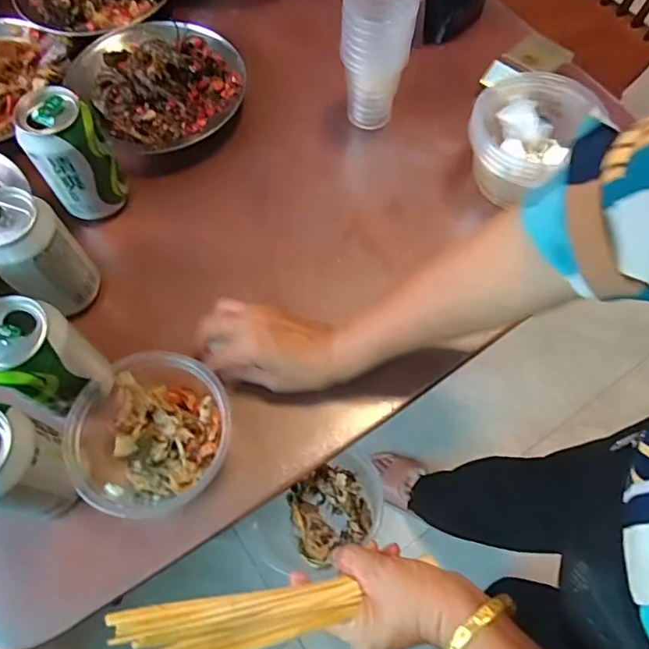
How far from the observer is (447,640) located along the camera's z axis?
34.7 cm

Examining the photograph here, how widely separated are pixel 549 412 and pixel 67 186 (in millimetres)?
1061

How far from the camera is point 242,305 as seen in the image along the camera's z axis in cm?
44.7

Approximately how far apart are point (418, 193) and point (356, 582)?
1.233ft

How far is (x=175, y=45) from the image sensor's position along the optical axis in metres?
0.598

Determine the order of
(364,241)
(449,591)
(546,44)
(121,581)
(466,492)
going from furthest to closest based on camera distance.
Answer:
(466,492)
(546,44)
(364,241)
(121,581)
(449,591)

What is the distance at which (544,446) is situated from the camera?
118.3 cm

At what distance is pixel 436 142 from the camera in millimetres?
579

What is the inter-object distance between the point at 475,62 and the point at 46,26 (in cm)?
49.5

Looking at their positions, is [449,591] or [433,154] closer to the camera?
[449,591]

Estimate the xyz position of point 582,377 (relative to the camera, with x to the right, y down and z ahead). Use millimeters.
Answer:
(566, 116, 1163)

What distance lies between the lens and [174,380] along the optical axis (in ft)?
1.413

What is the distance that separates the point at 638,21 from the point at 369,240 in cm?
107.9

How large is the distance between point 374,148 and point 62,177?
0.309m

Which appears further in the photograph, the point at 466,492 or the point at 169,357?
the point at 466,492

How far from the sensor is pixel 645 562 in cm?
26.5

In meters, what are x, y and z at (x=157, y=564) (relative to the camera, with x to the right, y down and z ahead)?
(-0.125, 0.181, 0.400)

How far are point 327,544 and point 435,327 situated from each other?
23.7cm

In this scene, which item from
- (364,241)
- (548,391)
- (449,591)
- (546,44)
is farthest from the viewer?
(548,391)

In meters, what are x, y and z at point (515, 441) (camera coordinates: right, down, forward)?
(0.427, 0.263, 1.187)

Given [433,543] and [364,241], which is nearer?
[364,241]

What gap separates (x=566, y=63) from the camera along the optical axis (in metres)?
0.605

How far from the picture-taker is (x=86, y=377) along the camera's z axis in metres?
0.414
